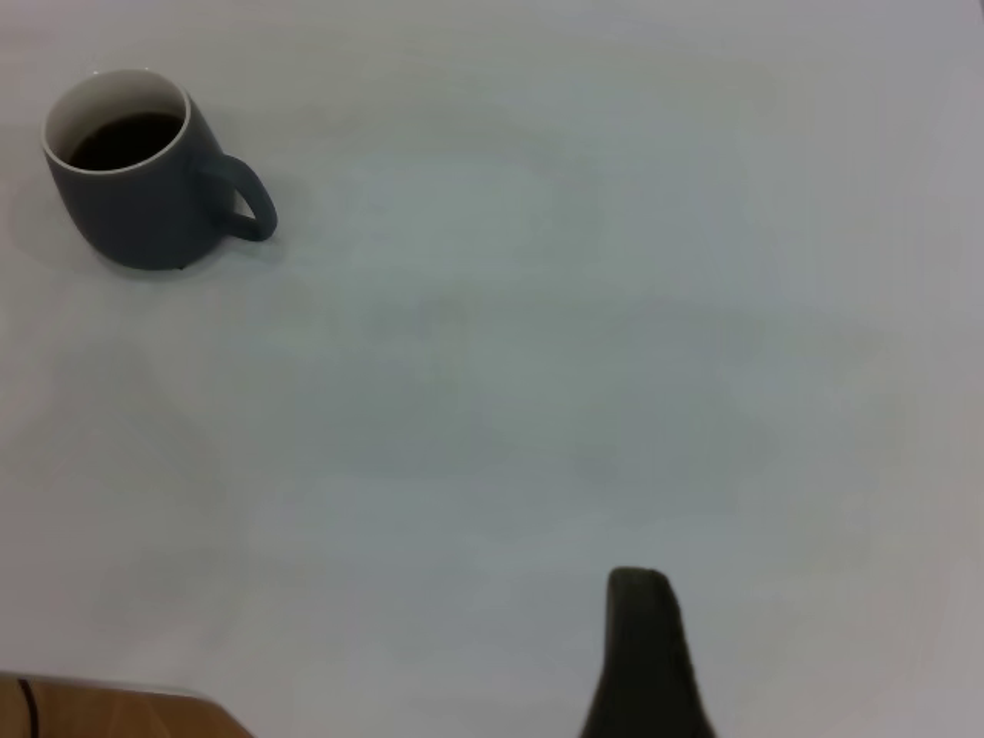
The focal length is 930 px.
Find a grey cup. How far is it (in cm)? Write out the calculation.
Position in the image: (140, 206)
Edges: (83, 236), (210, 129)
Apparent span = √((210 − 83)² + (236 − 129)²) = 166 px
Actual span ≈ 10.1 cm
Depth = focal length × actual span / apparent span = 930 × 10.1 / 166 = 56.6 cm
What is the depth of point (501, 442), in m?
0.517
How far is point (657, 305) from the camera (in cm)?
56.4
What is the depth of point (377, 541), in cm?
48.8
